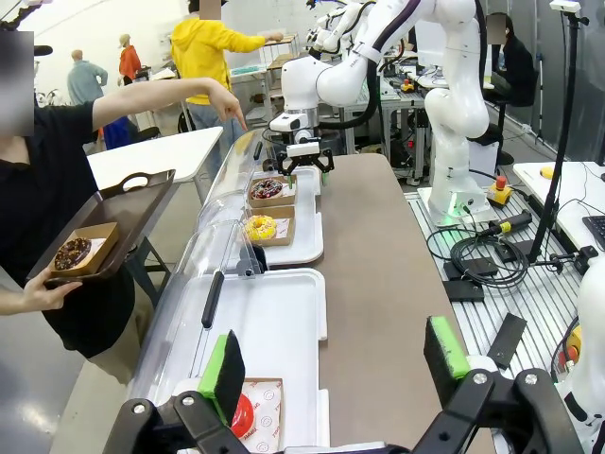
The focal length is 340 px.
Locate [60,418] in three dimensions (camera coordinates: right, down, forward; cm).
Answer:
(-128.9, 100.0, 130.9)

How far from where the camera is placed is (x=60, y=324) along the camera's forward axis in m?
0.663

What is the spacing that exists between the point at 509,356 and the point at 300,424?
484 mm

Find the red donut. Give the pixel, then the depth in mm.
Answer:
[244,416], 453 mm

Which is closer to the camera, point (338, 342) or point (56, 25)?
point (338, 342)

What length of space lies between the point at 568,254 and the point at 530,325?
264 millimetres

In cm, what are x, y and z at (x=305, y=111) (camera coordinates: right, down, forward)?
(1.0, -29.3, 79.8)

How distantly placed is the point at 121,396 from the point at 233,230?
4.533 ft

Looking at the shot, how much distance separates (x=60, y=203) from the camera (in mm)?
615

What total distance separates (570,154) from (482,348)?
342.8 centimetres

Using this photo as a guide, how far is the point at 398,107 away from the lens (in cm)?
239.5

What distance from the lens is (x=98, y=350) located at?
0.771m

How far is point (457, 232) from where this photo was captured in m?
1.001

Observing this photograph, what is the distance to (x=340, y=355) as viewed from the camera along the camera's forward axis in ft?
1.842

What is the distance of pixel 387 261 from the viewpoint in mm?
736

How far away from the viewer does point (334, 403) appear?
19.26 inches

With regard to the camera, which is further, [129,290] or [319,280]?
[129,290]

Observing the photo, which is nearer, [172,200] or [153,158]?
[153,158]
